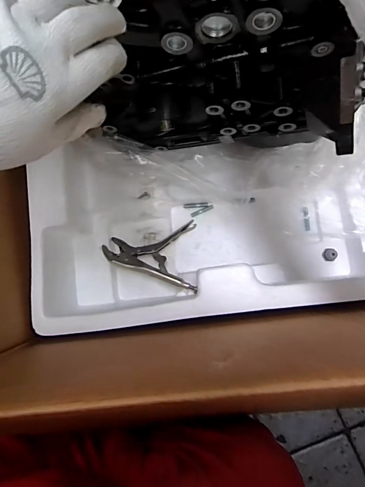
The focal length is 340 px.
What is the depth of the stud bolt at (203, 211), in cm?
64.1
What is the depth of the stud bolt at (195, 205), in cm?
64.0
